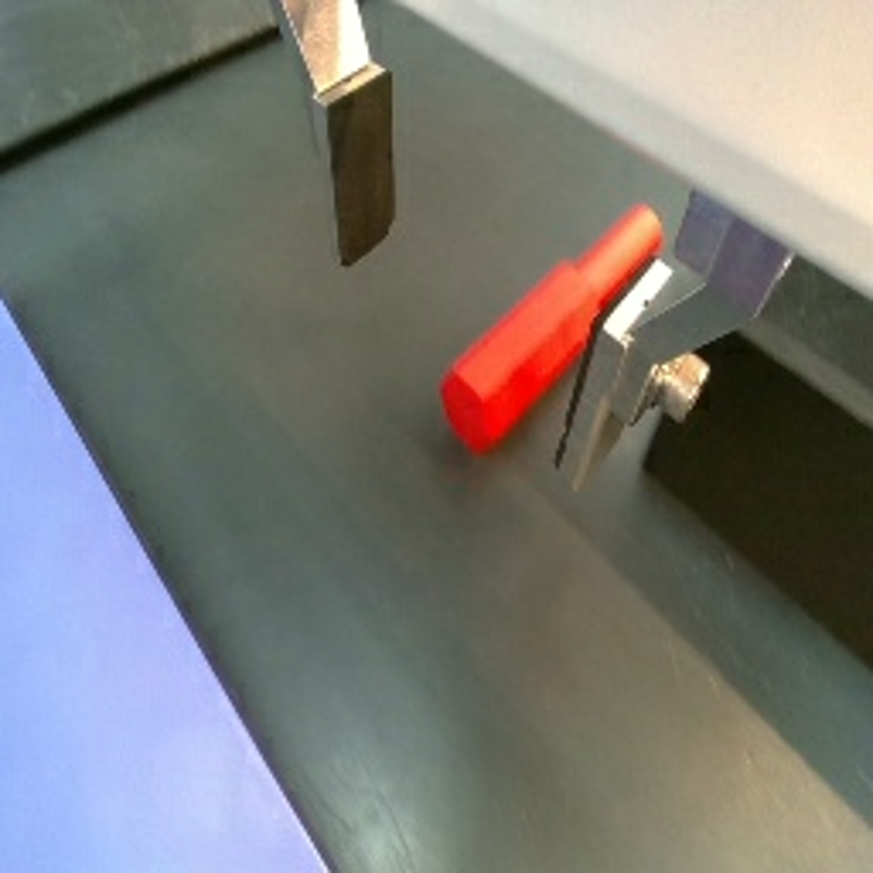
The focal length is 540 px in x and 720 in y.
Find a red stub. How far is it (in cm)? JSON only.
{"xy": [526, 352], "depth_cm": 15.9}
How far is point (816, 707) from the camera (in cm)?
12.9
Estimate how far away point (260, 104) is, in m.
0.271
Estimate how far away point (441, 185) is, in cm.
23.5
